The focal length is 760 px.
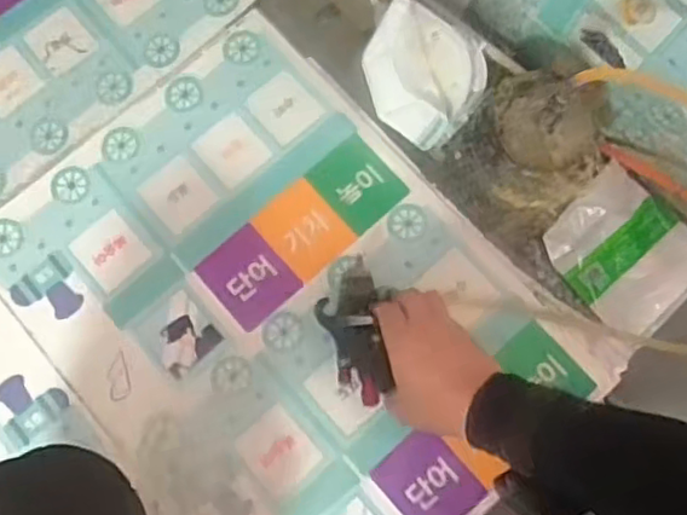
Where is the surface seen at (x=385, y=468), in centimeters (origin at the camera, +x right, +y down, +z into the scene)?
(3.9, 19.6, 71.7)

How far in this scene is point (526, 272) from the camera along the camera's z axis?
2.503 feet

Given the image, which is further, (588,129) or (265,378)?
(265,378)

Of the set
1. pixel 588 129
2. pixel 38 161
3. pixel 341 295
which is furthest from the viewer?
pixel 38 161

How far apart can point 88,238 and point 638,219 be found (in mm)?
551

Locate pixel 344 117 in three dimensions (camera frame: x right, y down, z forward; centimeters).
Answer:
(0.1, -14.5, 78.6)

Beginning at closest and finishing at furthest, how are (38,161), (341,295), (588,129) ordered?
(588,129) < (341,295) < (38,161)

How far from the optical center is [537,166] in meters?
0.662

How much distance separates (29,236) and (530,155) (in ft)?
1.633

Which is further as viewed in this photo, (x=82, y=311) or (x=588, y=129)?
(x=82, y=311)

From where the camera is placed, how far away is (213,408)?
0.733 m

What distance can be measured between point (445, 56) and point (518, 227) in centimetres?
18.8

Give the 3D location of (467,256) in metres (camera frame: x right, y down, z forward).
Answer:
(0.122, -0.001, 0.751)

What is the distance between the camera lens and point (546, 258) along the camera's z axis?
758mm

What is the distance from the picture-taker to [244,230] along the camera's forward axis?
769 mm

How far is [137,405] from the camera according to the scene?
737mm

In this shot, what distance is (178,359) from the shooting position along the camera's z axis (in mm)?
745

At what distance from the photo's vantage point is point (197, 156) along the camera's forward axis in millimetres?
787

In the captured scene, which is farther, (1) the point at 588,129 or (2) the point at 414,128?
(2) the point at 414,128

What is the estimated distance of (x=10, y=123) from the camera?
2.644 ft

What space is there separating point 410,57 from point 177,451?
1.462ft

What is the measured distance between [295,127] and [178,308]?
219 millimetres

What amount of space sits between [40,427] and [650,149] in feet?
2.097
